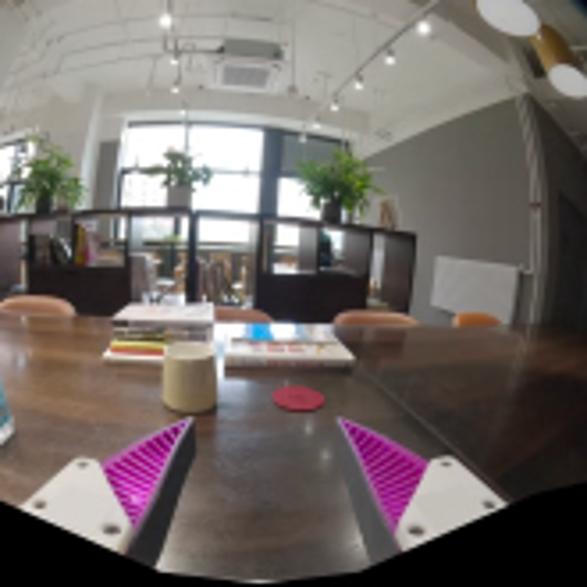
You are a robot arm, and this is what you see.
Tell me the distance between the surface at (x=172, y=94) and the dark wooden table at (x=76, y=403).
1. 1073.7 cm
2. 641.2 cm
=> 2. 641.2 cm
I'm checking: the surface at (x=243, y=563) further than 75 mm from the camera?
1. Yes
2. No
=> 1. Yes
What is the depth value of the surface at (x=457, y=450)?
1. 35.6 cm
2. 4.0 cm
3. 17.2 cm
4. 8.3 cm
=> 1. 35.6 cm
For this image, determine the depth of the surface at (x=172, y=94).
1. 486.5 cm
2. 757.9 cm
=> 1. 486.5 cm
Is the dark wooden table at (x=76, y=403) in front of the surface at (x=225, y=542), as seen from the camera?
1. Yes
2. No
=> 2. No
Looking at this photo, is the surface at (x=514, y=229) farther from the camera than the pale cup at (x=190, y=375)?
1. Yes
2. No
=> 1. Yes
